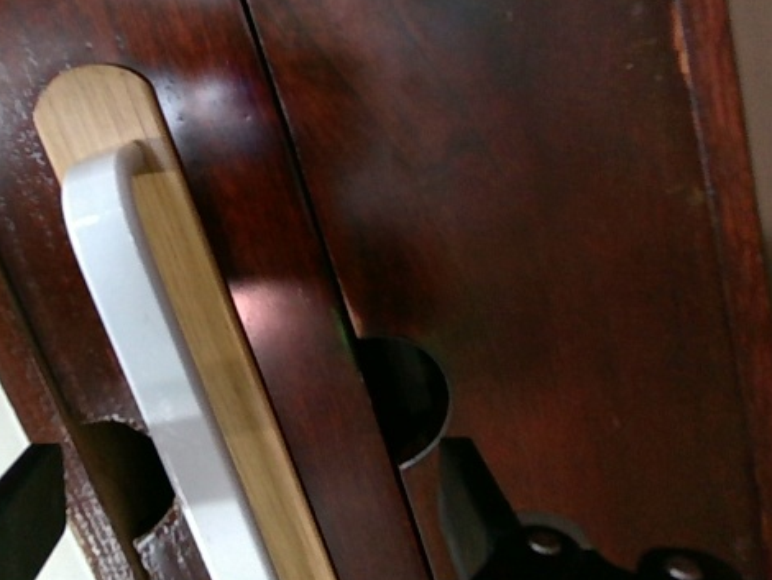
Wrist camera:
If the photo were rotated a quarter turn clockwise, would the white bar at (158, 370) end up nearer the top or bottom?
Options: bottom | top
-> top
If the camera swivels sideways, in which direction, right or left, does the wood strip at (207, 337) get centred before it is lost?
Options: left | right
-> left
If only the left half of the picture were blacked out, would the wood strip at (207, 337) be mostly blacked out too?
Options: no | yes
-> yes
